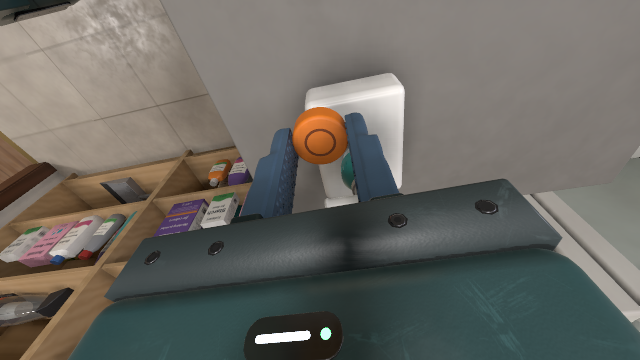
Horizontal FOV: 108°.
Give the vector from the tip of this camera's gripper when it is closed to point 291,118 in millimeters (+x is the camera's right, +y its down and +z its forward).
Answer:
(-40, -57, 178)

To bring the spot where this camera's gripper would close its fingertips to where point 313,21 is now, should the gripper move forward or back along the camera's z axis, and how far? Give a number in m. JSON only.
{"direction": "forward", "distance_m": 0.105}

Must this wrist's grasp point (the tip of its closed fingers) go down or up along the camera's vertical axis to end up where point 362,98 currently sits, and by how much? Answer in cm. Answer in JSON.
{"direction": "up", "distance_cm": 5.8}

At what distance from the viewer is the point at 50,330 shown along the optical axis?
2.135 feet

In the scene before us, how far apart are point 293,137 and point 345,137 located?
31 mm

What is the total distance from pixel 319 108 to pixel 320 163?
3.4 cm

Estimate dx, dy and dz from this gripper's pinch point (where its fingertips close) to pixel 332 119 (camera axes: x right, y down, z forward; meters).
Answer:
(0.007, -0.005, -0.017)

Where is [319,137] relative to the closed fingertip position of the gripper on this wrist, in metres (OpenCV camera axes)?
(-0.001, 0.004, -0.011)

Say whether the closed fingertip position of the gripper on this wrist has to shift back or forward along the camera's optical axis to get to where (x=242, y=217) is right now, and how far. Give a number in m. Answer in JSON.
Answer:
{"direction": "back", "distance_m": 0.062}

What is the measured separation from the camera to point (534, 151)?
362 millimetres

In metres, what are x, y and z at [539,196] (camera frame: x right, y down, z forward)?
(0.841, 0.063, 0.904)

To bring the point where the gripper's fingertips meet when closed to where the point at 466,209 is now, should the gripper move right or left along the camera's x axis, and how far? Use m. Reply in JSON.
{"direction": "right", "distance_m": 0.035}

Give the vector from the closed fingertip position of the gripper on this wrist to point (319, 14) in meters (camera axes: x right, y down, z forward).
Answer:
(-0.001, -0.148, 0.101)

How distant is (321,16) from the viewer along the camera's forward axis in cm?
25.2

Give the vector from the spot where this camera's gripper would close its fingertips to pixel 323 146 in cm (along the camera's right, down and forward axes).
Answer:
(0.2, 0.8, -0.7)

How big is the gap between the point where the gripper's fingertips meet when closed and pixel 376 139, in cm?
4.7

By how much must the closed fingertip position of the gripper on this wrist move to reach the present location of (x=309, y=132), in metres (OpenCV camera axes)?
(-0.006, 0.001, -0.013)

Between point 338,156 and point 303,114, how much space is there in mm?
33

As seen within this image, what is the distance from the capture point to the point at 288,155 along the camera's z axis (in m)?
0.13

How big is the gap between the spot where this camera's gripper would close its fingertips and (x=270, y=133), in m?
0.21
